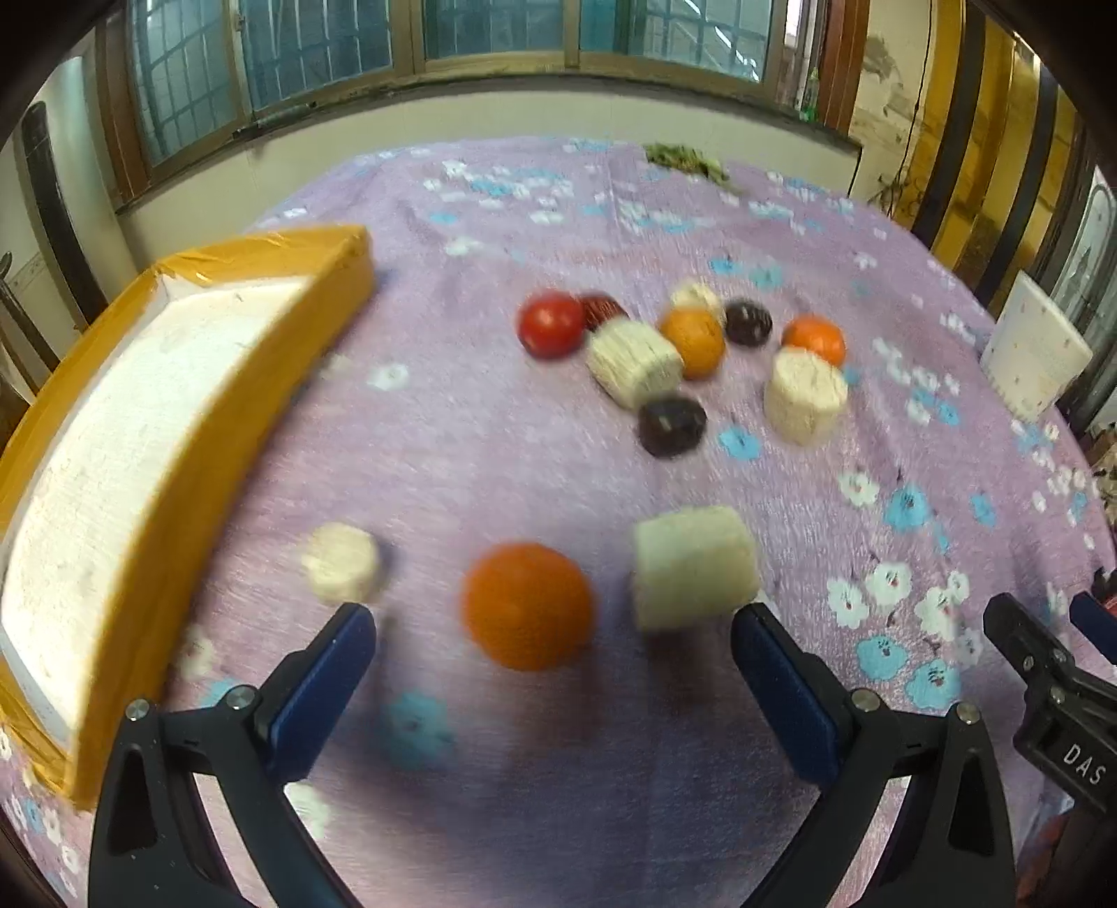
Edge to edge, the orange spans 33 millimeters.
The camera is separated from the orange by 96 millimeters.
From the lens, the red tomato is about 170 millimeters away.
